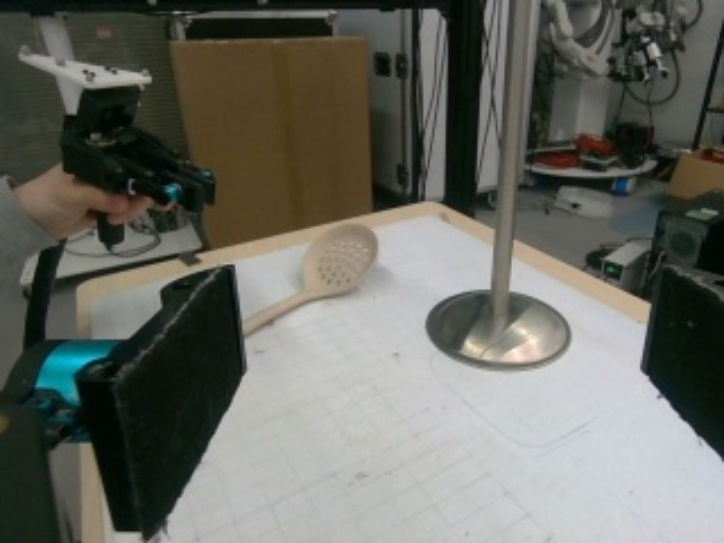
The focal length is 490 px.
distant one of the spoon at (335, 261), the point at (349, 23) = point at (349, 23)
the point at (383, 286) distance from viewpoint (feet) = 2.0
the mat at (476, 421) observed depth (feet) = 1.3
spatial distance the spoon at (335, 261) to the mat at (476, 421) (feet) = 1.0
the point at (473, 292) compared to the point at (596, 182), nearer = point at (473, 292)
